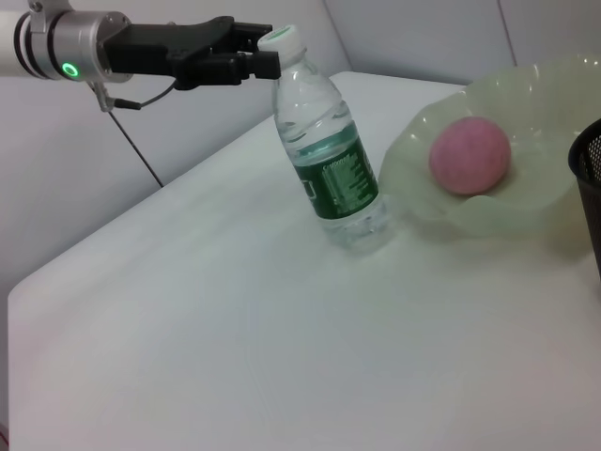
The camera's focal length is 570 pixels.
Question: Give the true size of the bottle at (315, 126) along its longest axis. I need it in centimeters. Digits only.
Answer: 19.5

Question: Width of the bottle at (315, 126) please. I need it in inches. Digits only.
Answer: 2.3

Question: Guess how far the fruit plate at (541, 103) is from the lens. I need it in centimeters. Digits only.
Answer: 50.8

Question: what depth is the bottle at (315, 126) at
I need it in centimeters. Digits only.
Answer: 43.2

